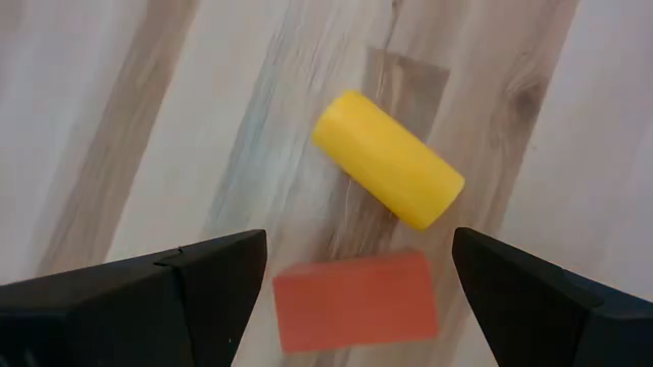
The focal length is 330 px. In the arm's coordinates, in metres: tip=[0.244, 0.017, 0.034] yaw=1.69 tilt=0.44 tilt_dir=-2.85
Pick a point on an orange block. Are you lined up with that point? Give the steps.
Orange block: pixel (359, 301)
Going straight down, the gripper lands at: (360, 234)
Offset right in the image ≈ 0.000 m
Offset up in the image ≈ -0.025 m
Image right, in the arm's axes = (cos(yaw), sin(yaw)) = (cos(1.69), sin(1.69)) = (-0.119, 0.993)
Image up, in the arm's axes = (-sin(yaw), cos(yaw)) = (-0.993, -0.119)
Move = offset right * image right + offset up * image up = 0.000 * (-0.119, 0.993) + (-0.025) * (-0.993, -0.119) = (0.025, 0.003) m
Goal = tip + move = (0.244, 0.017) + (0.025, 0.003) = (0.269, 0.020) m
Distance to move = sqrt(0.025^2 + 0.003^2) = 0.025 m
Lined up (within 0.02 m)? 0.025 >= 0.02, so no
